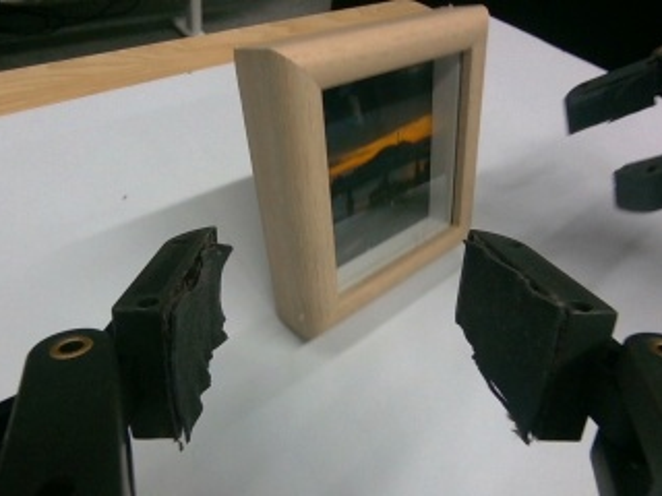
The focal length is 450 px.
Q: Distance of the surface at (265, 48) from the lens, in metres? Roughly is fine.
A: approx. 0.14 m
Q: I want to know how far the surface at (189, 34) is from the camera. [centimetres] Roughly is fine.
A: approx. 170 cm
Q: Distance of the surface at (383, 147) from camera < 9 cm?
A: no
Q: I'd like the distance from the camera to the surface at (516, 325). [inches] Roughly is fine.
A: approx. 3 in
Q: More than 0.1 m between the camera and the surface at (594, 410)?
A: no
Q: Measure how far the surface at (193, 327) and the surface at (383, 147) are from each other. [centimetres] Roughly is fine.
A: approx. 15 cm
